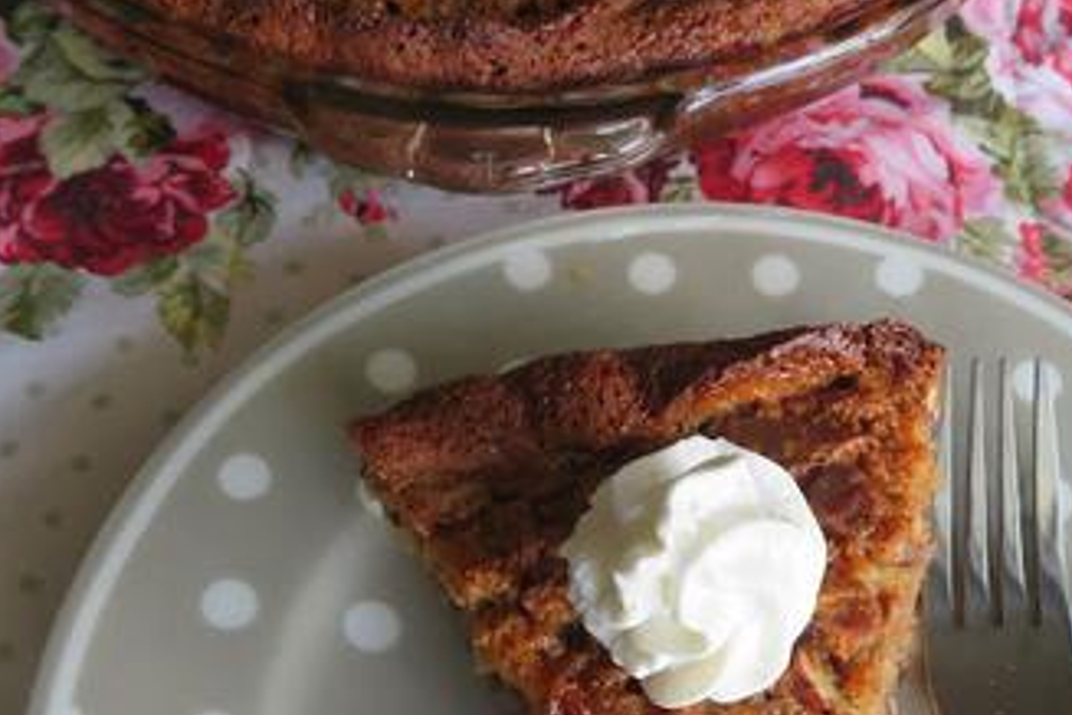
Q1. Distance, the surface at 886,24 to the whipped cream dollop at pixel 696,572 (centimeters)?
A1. 10.4 cm

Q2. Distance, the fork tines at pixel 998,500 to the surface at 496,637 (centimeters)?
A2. 7.5 cm

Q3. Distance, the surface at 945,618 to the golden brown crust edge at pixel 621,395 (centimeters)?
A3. 5.5 cm

